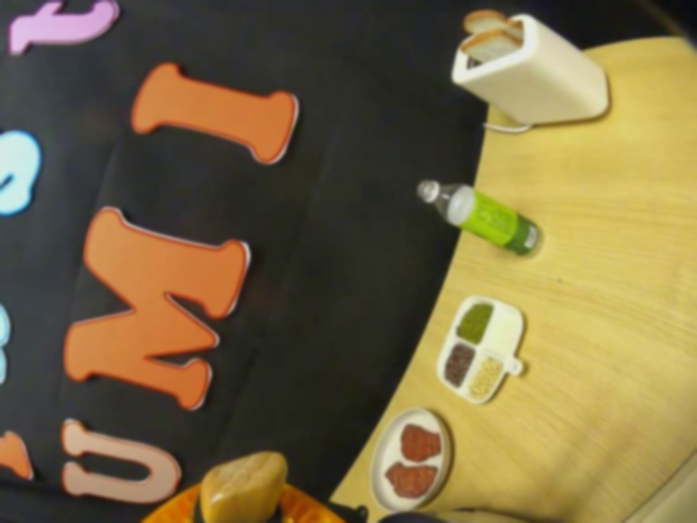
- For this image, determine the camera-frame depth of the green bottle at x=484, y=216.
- 49.2 cm
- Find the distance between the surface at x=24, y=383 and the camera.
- 54.9 cm
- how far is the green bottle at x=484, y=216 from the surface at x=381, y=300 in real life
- 33.0 cm
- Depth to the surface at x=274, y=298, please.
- 69.3 cm
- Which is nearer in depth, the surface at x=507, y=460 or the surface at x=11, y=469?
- The surface at x=507, y=460
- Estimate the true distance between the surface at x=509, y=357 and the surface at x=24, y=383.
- 93.5 cm
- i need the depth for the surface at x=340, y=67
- 68.5 cm
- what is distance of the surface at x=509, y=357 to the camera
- 50.7 cm
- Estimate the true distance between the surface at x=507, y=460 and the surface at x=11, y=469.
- 112.2 cm
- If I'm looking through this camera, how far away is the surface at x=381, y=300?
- 75.5 cm
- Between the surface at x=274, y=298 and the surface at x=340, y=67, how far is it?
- 54.9 cm
